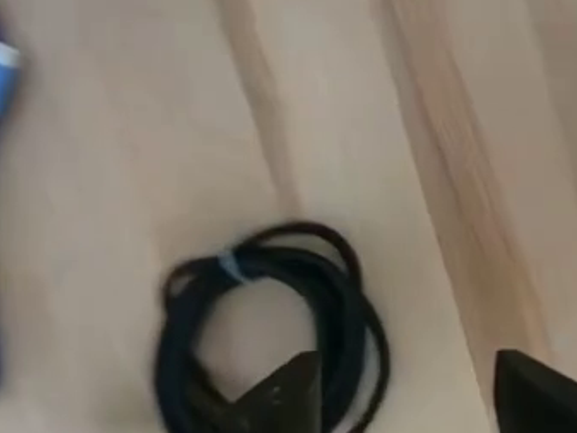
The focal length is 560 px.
Please estimate the fingertips' distance from the black coil seen at 269,334.
A) 34.3cm
B) 5.4cm
C) 10.0cm
D) 18.5cm

C

